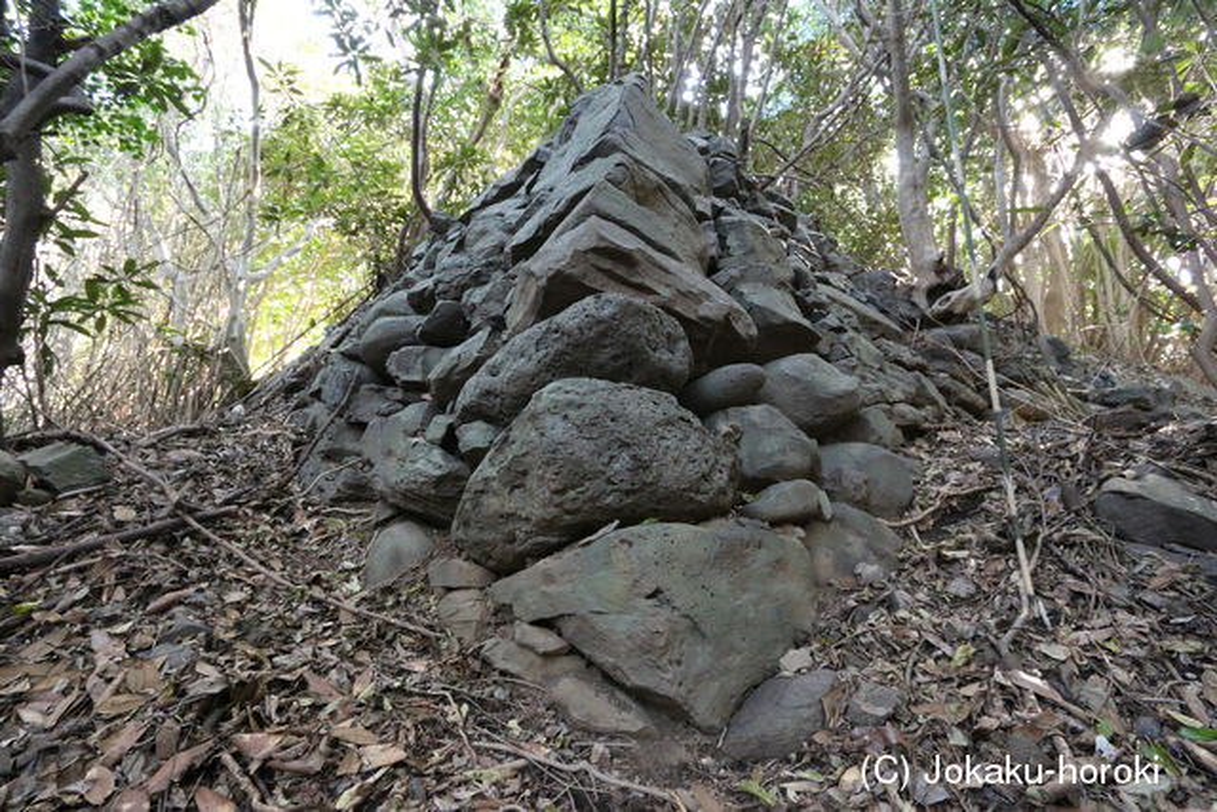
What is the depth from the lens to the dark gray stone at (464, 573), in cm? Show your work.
Opposite edges: (427, 575), (493, 575)
Actual span across the line of sight ≈ 24.8 cm
Span in pixels = 493 - 427 = 66 px
Focal length ≈ 590 px
Distance from the camera = focal length × actual span / span in pixels = 590 × 24.8 / 66 = 221.7 cm
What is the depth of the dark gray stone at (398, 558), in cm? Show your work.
Opposite edges: (361, 578), (434, 536)
Actual span across the line of sight ≈ 34.1 cm
Span in pixels = √((434 - 361)² + (578 - 536)²) = 84 px
Distance from the camera = focal length × actual span / span in pixels = 590 × 34.1 / 84 = 239.5 cm
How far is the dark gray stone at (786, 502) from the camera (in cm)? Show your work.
Opposite edges: (741, 511), (828, 497)
Actual span across the line of sight ≈ 34.2 cm
Span in pixels = √((828 - 741)² + (511 - 497)²) = 88 px
Distance from the camera = focal length × actual span / span in pixels = 590 × 34.2 / 88 = 229.3 cm
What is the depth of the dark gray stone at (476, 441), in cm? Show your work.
Opposite edges: (494, 425), (463, 461)
Actual span across the line of sight ≈ 19.5 cm
Span in pixels = √((494 - 463)² + (461 - 425)²) = 48 px
Distance from the camera = focal length × actual span / span in pixels = 590 × 19.5 / 48 = 239.7 cm
